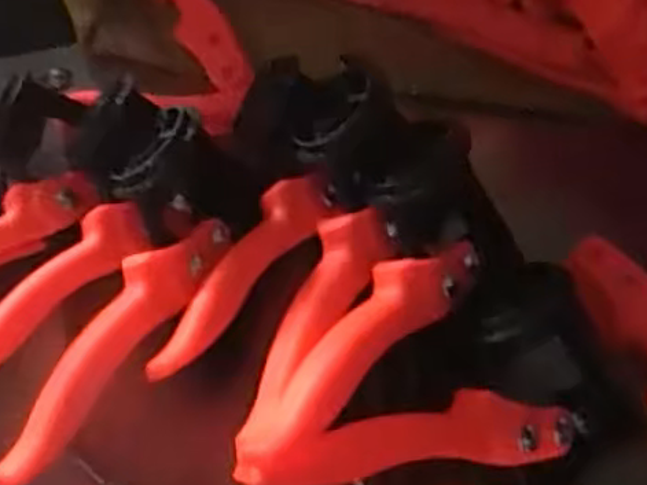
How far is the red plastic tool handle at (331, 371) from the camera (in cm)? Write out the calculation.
Endpoints: (234, 449), (488, 449)
Real size ≈ 8.6 cm
Size in the image = 488 - 234 = 254 px
Focal length ≈ 910 px
Depth = focal length × real size / size in the image = 910 × 8.6 / 254 = 30.8 cm
